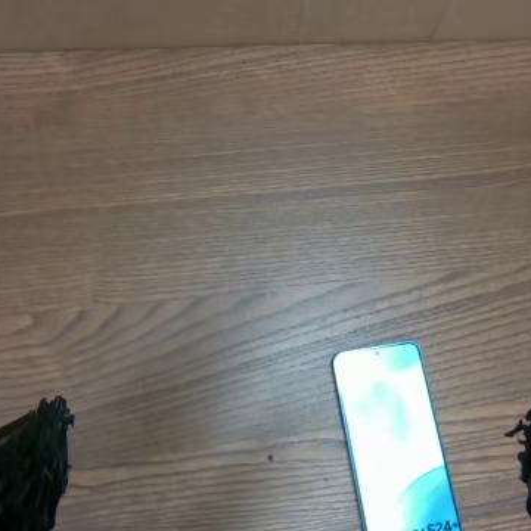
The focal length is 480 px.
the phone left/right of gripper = Right
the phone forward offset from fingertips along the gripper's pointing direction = 21 centimetres
